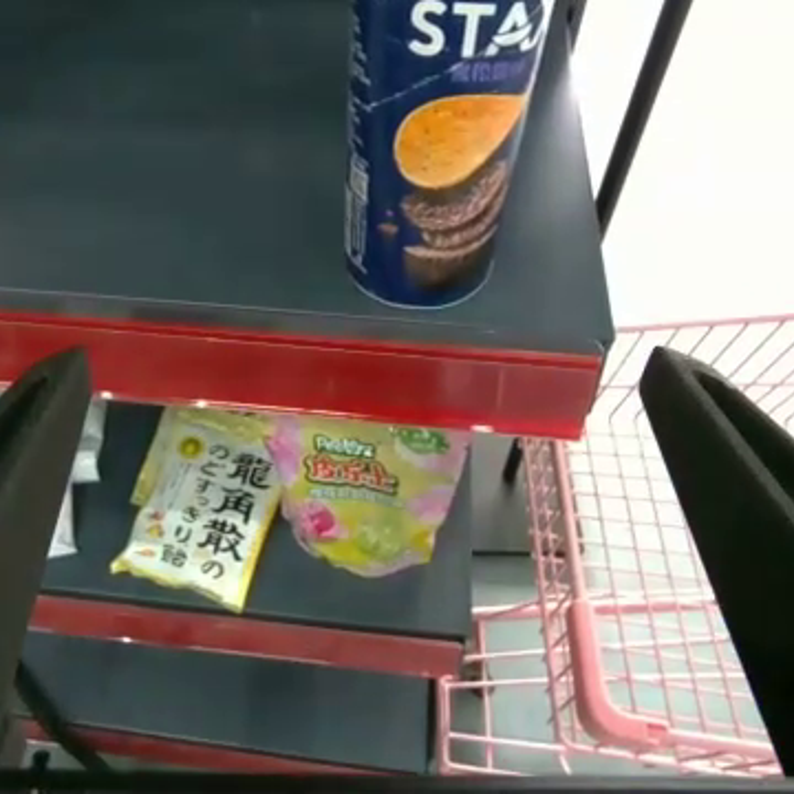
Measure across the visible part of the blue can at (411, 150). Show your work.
True span ≈ 5.7 cm
Endpoints: (350, 148), (515, 154)
Span in pixels = √((515 − 350)² + (154 − 148)²) = 165 px
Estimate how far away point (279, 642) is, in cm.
67.7
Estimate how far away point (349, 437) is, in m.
0.573
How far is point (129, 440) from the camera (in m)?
0.769
